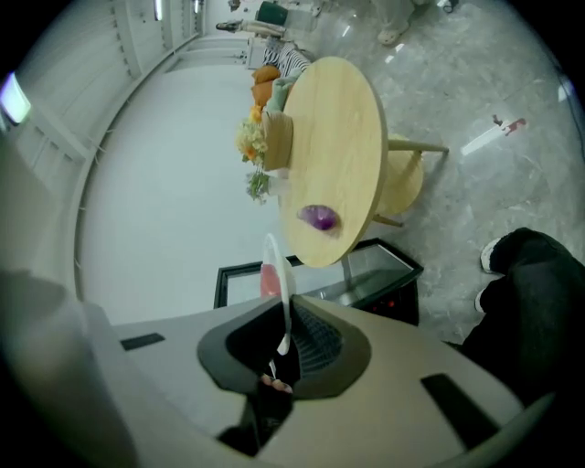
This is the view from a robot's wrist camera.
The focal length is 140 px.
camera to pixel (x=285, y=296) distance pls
10.0 cm
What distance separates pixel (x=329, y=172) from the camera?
25.9 cm
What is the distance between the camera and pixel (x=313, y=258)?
36.7 cm
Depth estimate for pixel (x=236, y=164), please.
108.5 cm
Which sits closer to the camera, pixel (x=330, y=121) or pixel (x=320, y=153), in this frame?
pixel (x=330, y=121)
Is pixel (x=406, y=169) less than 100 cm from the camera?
yes
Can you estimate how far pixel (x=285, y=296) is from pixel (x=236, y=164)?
125.6 cm
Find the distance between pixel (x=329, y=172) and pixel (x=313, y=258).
22.0 cm
